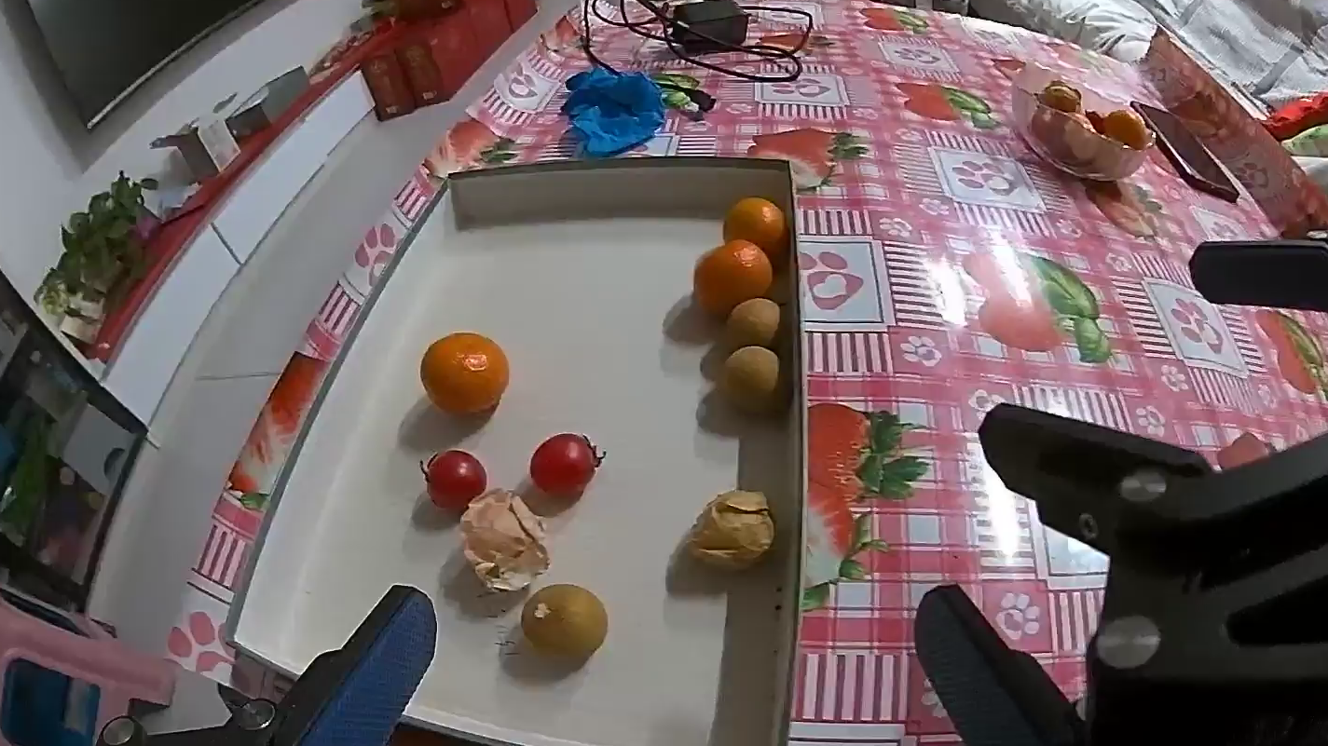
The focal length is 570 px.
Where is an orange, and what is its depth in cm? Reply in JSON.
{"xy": [462, 370], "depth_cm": 22.3}
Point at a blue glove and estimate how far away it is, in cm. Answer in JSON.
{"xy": [612, 114], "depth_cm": 38.6}
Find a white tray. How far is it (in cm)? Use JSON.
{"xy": [571, 264], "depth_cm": 29.5}
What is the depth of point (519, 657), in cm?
18.5
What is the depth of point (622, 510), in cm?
21.3
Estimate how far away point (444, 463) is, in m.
0.21
